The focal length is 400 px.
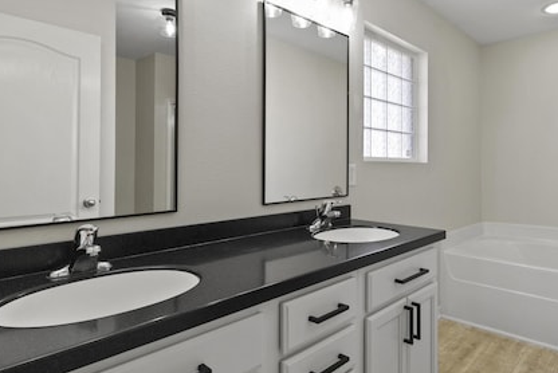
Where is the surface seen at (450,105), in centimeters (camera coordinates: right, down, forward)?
(142, -67, 313)

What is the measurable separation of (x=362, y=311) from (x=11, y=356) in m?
0.99

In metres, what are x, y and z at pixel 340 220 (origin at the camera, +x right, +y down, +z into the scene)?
(0.33, 0.18, 2.11)

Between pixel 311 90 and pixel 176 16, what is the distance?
2.44ft

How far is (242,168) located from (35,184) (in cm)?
72

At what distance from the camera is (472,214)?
11.7ft

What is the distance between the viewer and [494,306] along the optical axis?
275 centimetres

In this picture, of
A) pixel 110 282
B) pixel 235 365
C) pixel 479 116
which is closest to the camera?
pixel 235 365

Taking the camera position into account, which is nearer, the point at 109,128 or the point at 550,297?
the point at 109,128

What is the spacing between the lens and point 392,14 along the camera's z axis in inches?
97.1

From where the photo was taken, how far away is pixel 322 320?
3.95ft

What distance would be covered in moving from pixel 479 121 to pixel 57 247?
3.62 m

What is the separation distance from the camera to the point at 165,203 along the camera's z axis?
1472mm

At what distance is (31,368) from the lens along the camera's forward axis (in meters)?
0.71

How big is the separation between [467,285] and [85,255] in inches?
103

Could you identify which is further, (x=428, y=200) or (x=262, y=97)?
(x=428, y=200)

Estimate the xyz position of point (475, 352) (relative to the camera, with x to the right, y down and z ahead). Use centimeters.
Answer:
(126, 105, 250)

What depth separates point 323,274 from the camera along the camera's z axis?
1204 millimetres

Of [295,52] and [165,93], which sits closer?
[165,93]

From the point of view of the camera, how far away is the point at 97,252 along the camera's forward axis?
3.97ft

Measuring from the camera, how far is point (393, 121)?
271 centimetres

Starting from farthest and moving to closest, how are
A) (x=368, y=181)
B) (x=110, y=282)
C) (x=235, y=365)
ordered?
1. (x=368, y=181)
2. (x=110, y=282)
3. (x=235, y=365)

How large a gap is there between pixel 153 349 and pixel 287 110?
124 cm
